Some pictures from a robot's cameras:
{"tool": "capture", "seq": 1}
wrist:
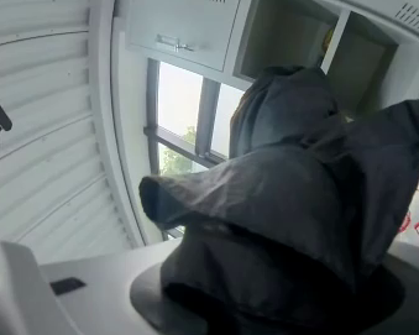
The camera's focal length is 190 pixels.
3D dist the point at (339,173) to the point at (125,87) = 180 cm
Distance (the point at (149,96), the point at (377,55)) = 186 cm
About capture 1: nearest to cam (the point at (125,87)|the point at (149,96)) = the point at (125,87)
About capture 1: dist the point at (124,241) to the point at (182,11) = 335 cm
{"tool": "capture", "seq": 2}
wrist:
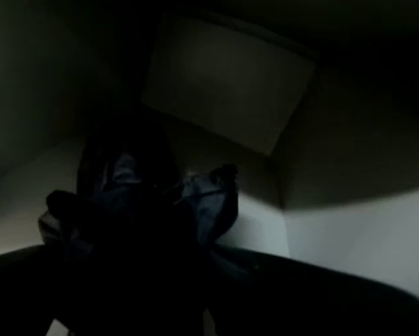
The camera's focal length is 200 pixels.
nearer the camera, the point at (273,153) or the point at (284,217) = the point at (284,217)
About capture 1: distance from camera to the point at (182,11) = 45 cm
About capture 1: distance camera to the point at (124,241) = 309 cm
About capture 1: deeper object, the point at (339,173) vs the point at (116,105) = the point at (116,105)
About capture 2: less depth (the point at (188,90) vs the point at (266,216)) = the point at (266,216)
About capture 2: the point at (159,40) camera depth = 33 cm
